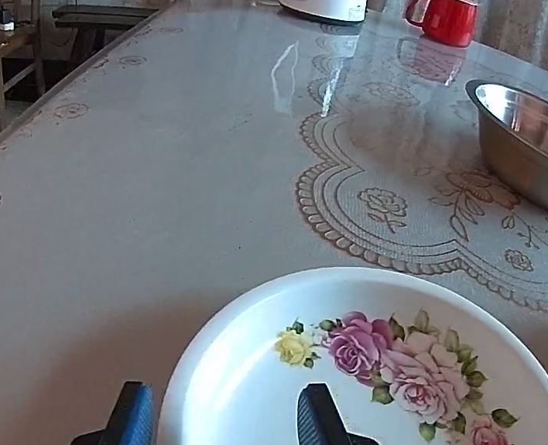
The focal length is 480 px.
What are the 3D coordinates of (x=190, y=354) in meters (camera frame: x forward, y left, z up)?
(0.145, 0.026, -0.042)

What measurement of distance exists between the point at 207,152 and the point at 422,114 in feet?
0.768

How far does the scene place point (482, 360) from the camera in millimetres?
182

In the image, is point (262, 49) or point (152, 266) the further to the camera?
point (262, 49)

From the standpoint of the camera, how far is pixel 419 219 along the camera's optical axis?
11.29 inches

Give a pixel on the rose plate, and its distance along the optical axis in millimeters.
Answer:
(419, 375), 182 millimeters

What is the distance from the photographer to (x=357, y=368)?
0.180 metres

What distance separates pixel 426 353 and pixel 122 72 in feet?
1.126

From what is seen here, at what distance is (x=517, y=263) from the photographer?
27.3 cm

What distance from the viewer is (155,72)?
15.80 inches

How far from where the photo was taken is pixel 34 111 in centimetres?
32.0

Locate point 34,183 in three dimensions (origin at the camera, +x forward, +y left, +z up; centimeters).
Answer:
(25.0, 13.7, 2.5)

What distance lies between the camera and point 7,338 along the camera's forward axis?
0.166m

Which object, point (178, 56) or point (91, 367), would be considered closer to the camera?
point (91, 367)

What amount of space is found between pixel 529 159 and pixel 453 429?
22.7cm

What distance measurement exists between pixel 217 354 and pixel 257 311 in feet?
0.082

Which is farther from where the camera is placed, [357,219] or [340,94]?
[340,94]

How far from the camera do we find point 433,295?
19.1 centimetres
